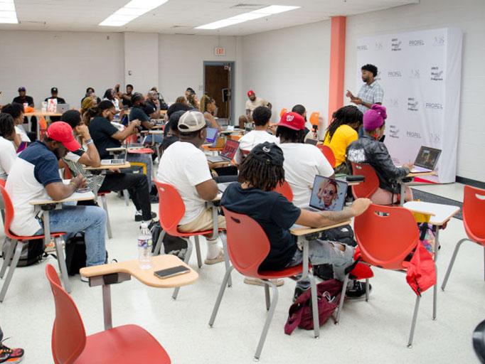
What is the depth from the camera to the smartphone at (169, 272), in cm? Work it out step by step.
Edges: (155, 275), (188, 267)
Physical span across the view: about 15.3 cm
Span in pixels = sqrt((188 - 155)^2 + (275 - 267)^2) = 34 px
Focal length: about 530 px
Depth = focal length * physical span / span in pixels = 530 * 15.3 / 34 = 238.5 cm
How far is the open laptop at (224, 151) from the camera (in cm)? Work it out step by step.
Edges: (211, 161), (238, 141)
Physical span across the view: about 36.4 cm
Span in pixels = sqrt((238 - 211)^2 + (161 - 141)^2) = 34 px
Depth = focal length * physical span / span in pixels = 530 * 36.4 / 34 = 567.4 cm
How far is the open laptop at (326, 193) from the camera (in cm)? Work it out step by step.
Edges: (311, 191), (346, 198)
Physical span across the view: about 22.5 cm
Span in pixels = sqrt((346 - 311)^2 + (198 - 191)^2) = 36 px
Depth = focal length * physical span / span in pixels = 530 * 22.5 / 36 = 331.2 cm
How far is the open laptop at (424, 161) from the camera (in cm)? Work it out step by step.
Edges: (431, 147), (420, 173)
Physical span across the view: about 27.2 cm
Span in pixels = sqrt((431 - 420)^2 + (173 - 147)^2) = 28 px
Depth = focal length * physical span / span in pixels = 530 * 27.2 / 28 = 514.9 cm
